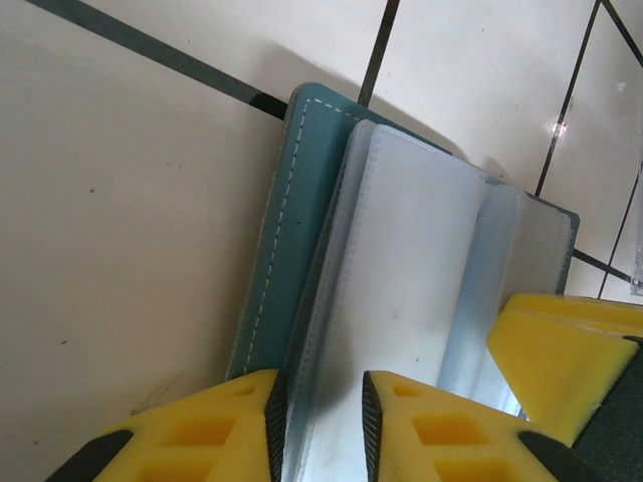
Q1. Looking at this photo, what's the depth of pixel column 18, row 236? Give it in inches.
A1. The z-distance from the camera to pixel column 18, row 236 is 2.7 inches.

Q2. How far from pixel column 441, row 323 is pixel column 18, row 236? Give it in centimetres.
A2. The real-world distance between pixel column 18, row 236 and pixel column 441, row 323 is approximately 10.5 centimetres.

